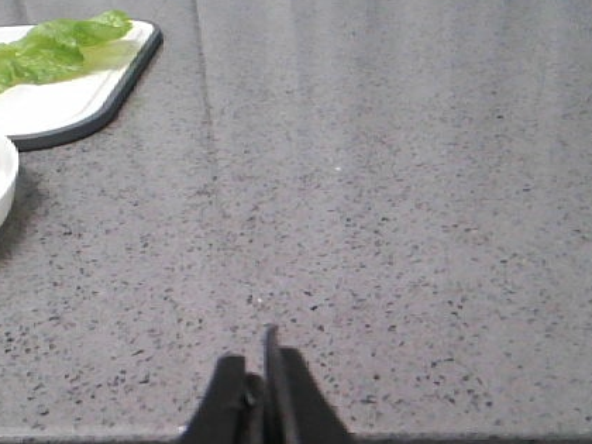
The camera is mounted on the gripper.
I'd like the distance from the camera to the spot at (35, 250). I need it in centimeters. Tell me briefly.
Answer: The depth of the spot at (35, 250) is 28.5 centimeters.
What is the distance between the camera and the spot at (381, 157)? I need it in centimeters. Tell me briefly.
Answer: The spot at (381, 157) lies at roughly 34.7 centimeters from the camera.
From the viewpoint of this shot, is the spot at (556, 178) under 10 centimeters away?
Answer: No.
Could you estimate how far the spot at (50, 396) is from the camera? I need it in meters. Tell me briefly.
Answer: The spot at (50, 396) sits 0.213 meters from the camera.
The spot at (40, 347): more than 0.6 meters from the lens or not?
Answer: No.
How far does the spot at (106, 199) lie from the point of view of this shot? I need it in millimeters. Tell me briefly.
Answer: Along the camera's viewing axis, the spot at (106, 199) is 321 millimeters out.
